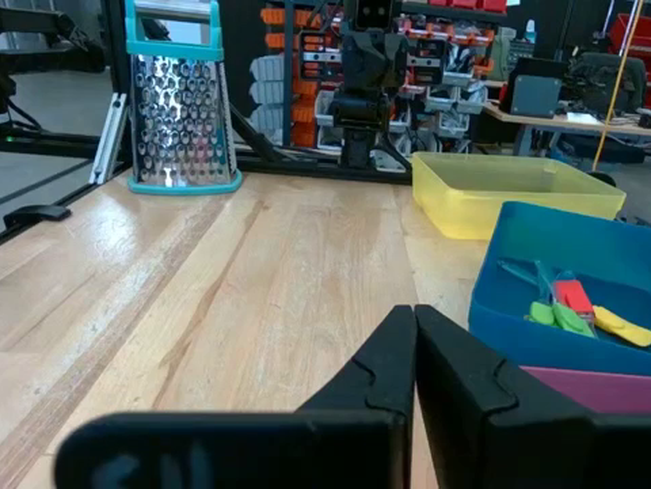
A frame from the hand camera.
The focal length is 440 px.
Is the distance from the camera to the spot at 0,313 smaller than the distance from the camera to the spot at 449,381?
1) No 2) Yes
Answer:
1
Depth to the spot at 289,425, please.
1) 2.0 centimetres 2) 3.5 centimetres
Answer:
2
distance from camera to the spot at 544,139?
1) 291.9 centimetres 2) 782.5 centimetres 3) 478.0 centimetres 4) 1281.2 centimetres
Answer:
1
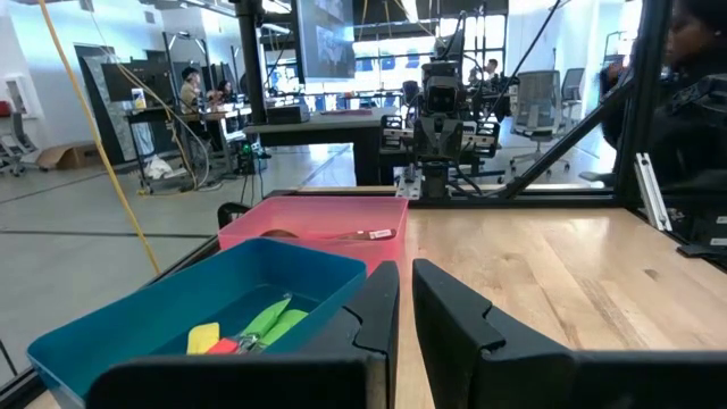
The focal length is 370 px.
Is the distance from the camera to the spot at 457,301 smaller than the distance from the camera to the spot at 63,118?
1) Yes 2) No
Answer:
1
Depth to the spot at 284,226, please.
1) 69.3 centimetres 2) 127.8 centimetres
Answer:
1
distance from camera to the spot at 460,308?
1) 14.2 centimetres 2) 7.4 centimetres
Answer:
2
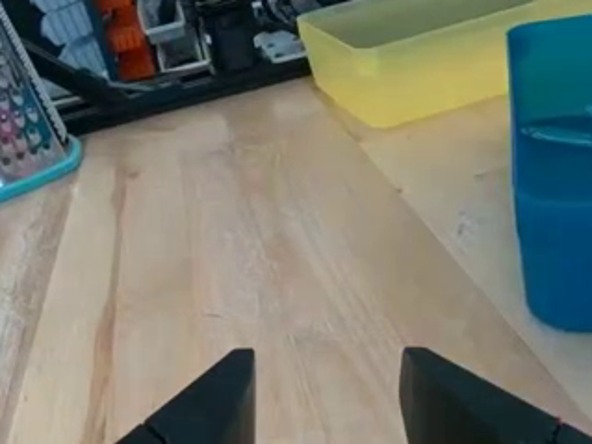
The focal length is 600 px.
Is the distance from the camera to the spot at 557,235 smaller than the distance from the camera to the spot at 455,186?
1) No 2) Yes
Answer:
2
Depth to the spot at 125,32, please.
1) 71.8 centimetres 2) 142.0 centimetres 3) 36.3 centimetres 4) 280.8 centimetres
Answer:
4
distance from camera to the spot at 8,339?
1) 73.7 centimetres 2) 15.4 centimetres 3) 33.7 centimetres
Answer:
3
